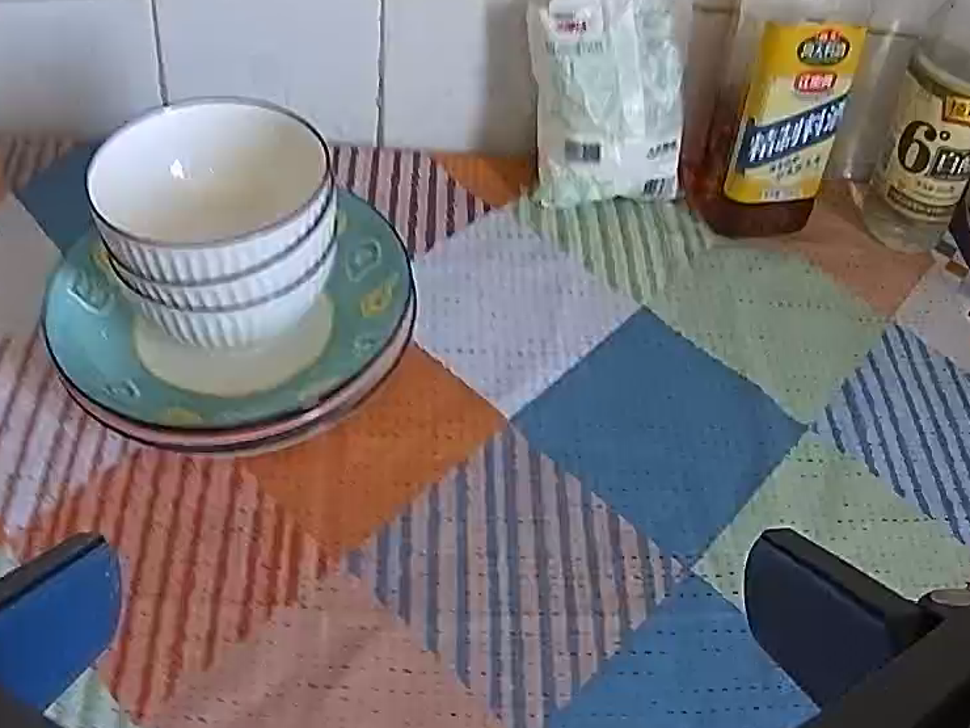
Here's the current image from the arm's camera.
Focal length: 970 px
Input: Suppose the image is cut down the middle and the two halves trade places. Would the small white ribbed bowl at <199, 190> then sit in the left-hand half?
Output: no
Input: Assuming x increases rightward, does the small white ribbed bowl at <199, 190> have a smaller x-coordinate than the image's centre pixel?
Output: yes
